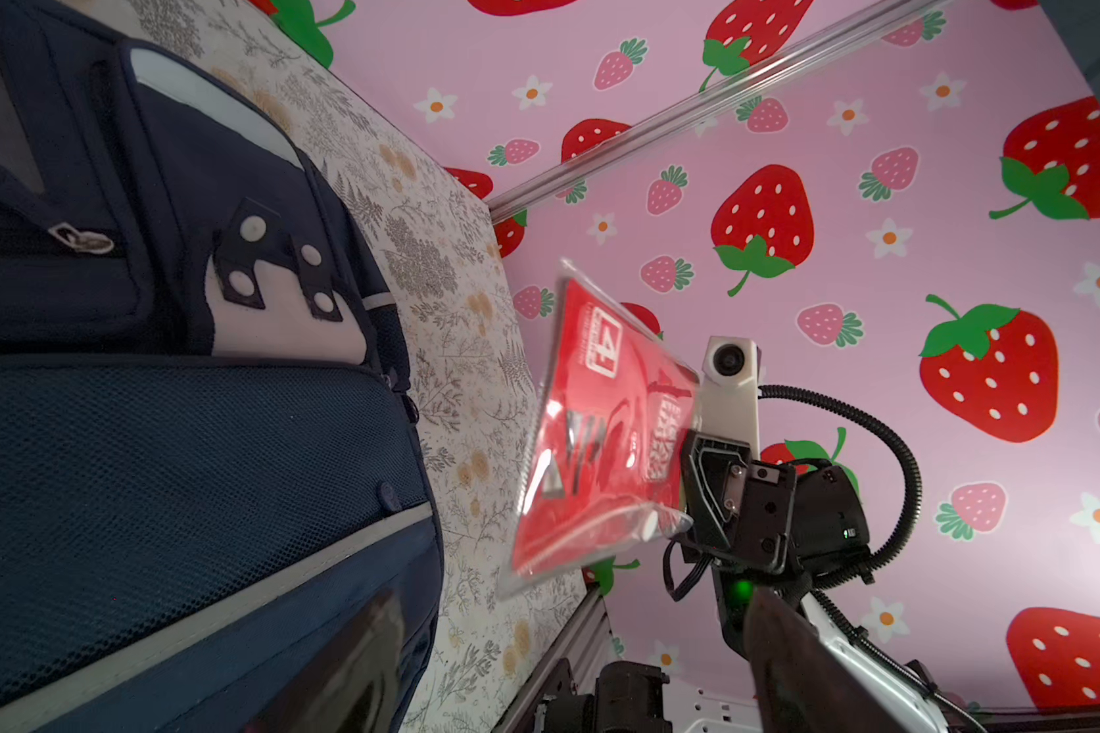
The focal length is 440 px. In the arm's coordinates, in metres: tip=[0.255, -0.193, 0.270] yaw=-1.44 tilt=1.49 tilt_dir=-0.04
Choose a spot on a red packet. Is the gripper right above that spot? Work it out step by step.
Red packet: at (601, 479)
Going straight down, the gripper lands: left of the image
Gap right in the image ~ 0.026 m
Gap up in the image ~ 0.051 m
Image right, in the arm's axes = (cos(yaw), sin(yaw)) = (cos(-1.44), sin(-1.44)) = (0.130, -0.991)
Image up, in the arm's axes = (-sin(yaw), cos(yaw)) = (0.991, 0.130)
Move = gap right * image right + gap up * image up = 0.026 * (0.130, -0.991) + 0.051 * (0.991, 0.130) = (0.054, -0.019) m
New position = tip + move = (0.255, -0.193) + (0.054, -0.019) = (0.309, -0.212) m
Distance to move = sqrt(0.054**2 + (-0.019)**2) = 0.057 m
Lined up (within 0.02 m)? 0.057 >= 0.02, so no
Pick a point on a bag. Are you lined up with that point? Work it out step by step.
Bag: at (202, 534)
Going straight down, the gripper lands: left of the image
Gap right in the image ~ -0.009 m (measured in the arm's xy plane; from this camera angle, the point appears right of the landing spot)
Gap up in the image ~ 0.061 m
Image right, in the arm's axes = (cos(yaw), sin(yaw)) = (cos(-1.44), sin(-1.44)) = (0.130, -0.991)
Image up, in the arm's axes = (-sin(yaw), cos(yaw)) = (0.991, 0.130)
Move = gap right * image right + gap up * image up = -0.009 * (0.130, -0.991) + 0.061 * (0.991, 0.130) = (0.059, 0.017) m
New position = tip + move = (0.255, -0.193) + (0.059, 0.017) = (0.314, -0.176) m
Distance to move = sqrt(0.059**2 + 0.017**2) = 0.061 m
Lined up (within 0.02 m)? 0.061 >= 0.02, so no
